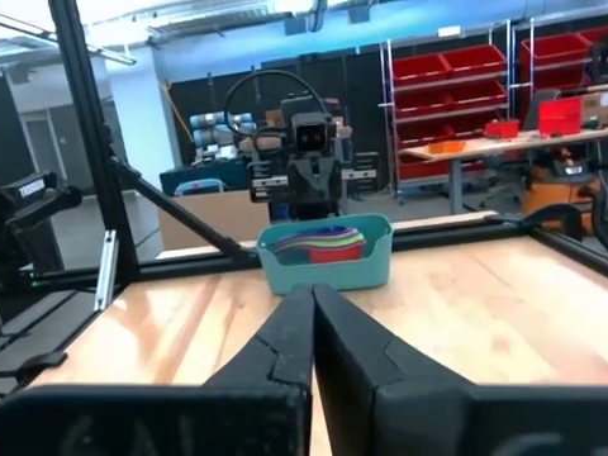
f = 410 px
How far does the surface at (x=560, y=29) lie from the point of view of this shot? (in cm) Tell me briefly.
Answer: Maybe 383 centimeters.
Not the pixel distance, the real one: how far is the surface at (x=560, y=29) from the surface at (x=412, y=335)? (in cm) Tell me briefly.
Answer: 441 centimeters
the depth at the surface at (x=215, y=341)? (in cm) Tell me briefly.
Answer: Estimated at 50 centimeters.
